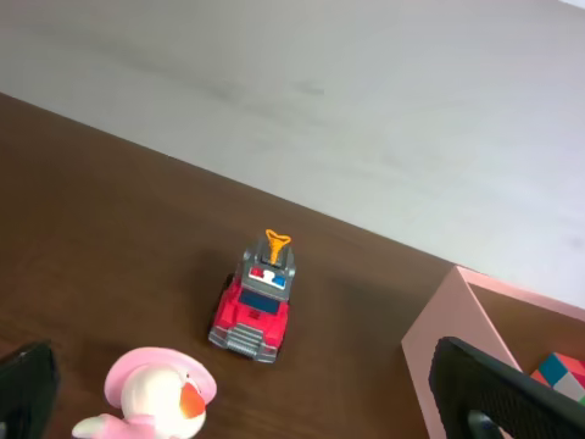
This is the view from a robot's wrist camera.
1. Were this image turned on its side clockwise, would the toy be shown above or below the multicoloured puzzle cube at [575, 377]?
Above.
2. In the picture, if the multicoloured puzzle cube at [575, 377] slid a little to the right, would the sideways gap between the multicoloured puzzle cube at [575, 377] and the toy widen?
Yes.
